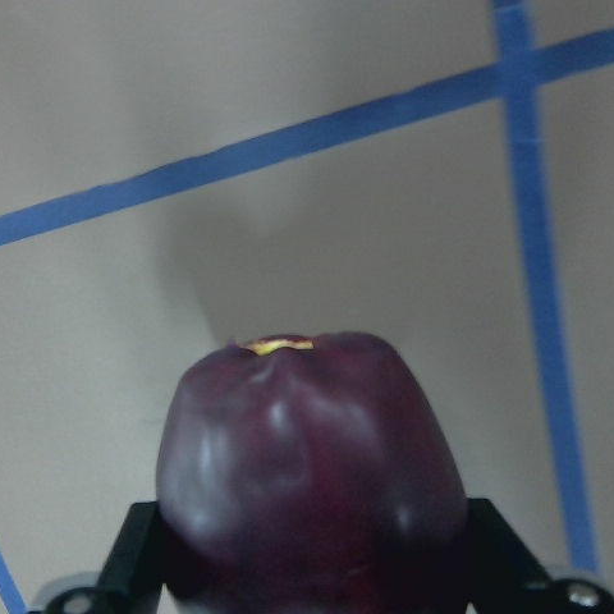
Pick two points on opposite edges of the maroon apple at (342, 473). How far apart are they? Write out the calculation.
True size ~ 7.1 cm
Edges: (157, 473), (457, 473)
Apparent size = 457 - 157 = 300 px
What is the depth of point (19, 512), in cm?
24.7
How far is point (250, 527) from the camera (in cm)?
12.5
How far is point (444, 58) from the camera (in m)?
0.177
